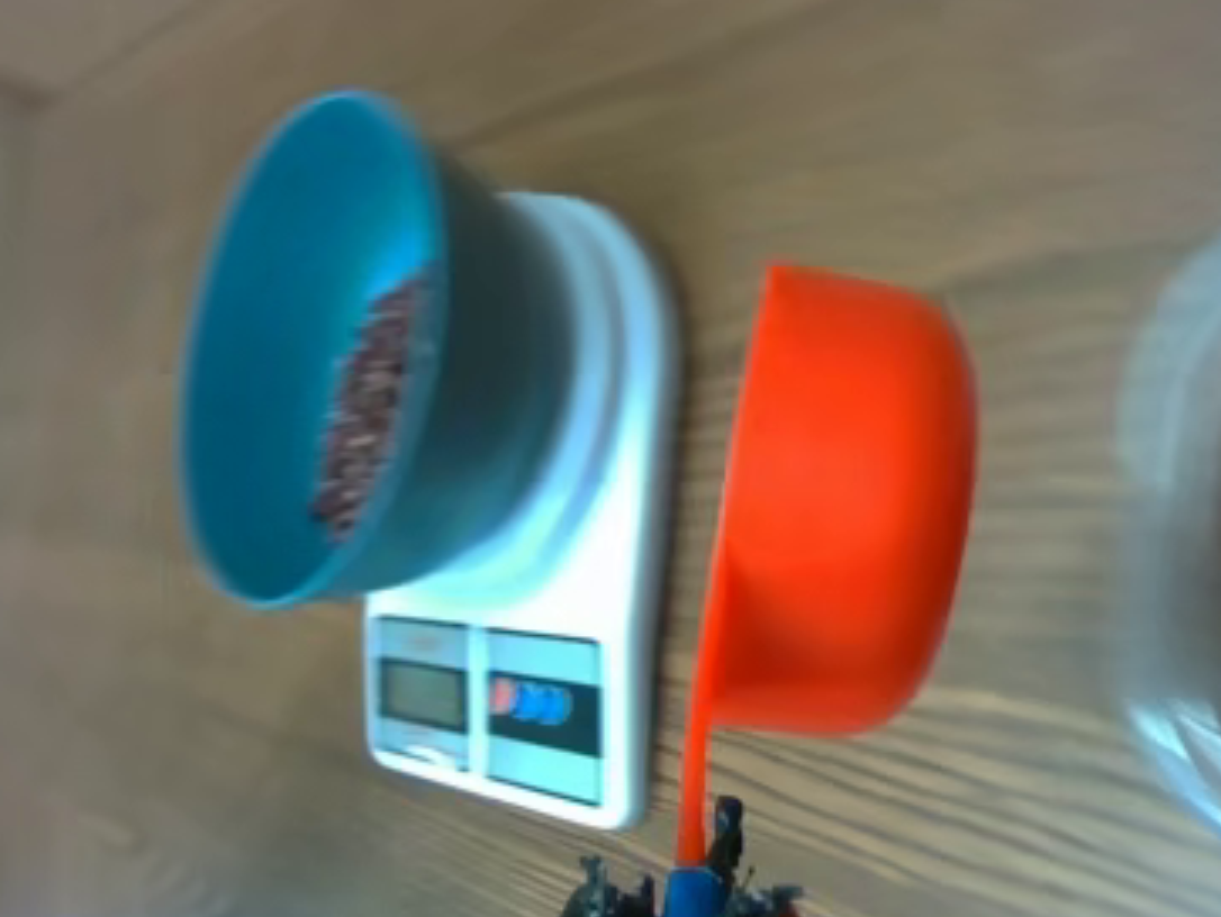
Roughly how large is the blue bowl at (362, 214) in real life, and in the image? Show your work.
Actual size ≈ 13.5 cm
Edges: (322, 600), (427, 143)
Size in pixels = √((427 - 322)² + (600 - 143)²) = 469 px
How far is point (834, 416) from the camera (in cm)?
12.5
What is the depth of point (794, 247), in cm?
35.1
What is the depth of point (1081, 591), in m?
0.27
